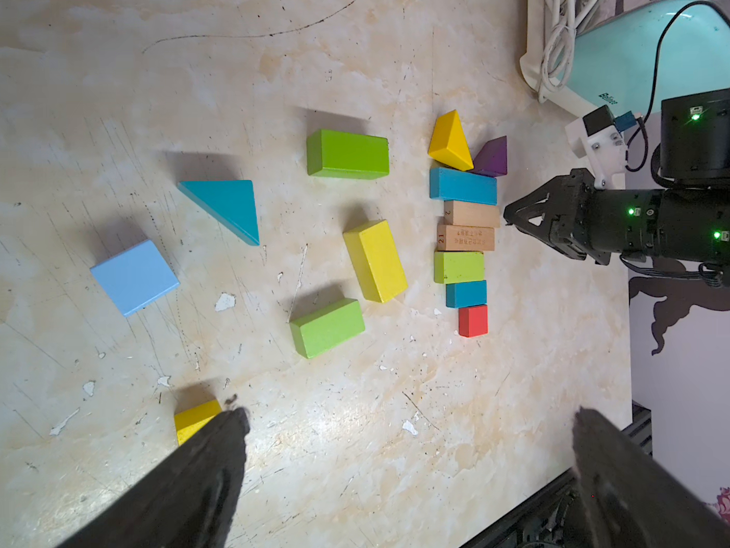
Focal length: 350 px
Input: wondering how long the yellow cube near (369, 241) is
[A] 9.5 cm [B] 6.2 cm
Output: [B]
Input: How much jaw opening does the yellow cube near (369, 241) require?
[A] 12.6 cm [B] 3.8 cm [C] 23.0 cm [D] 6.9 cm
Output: [B]
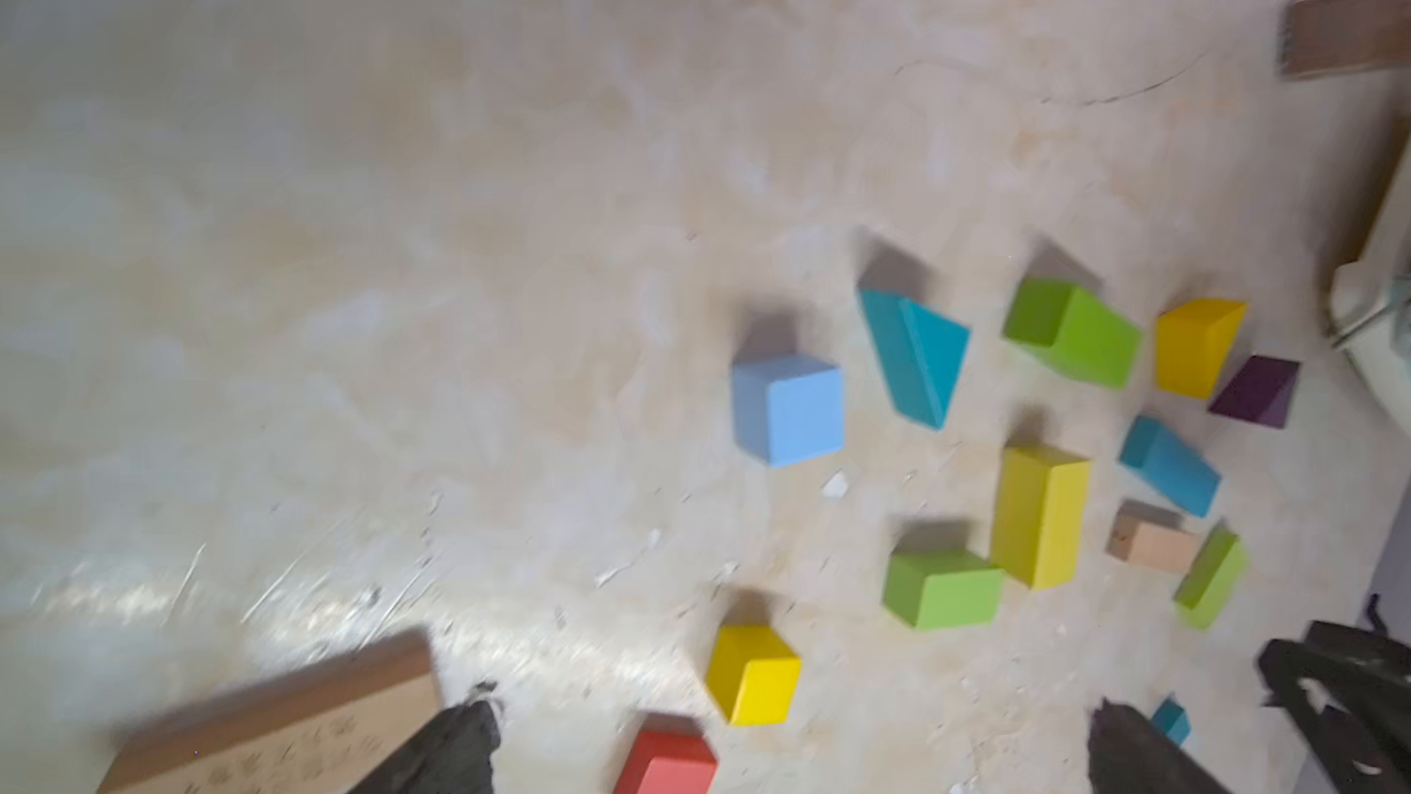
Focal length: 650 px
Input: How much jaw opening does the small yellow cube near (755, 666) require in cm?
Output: 3.4 cm
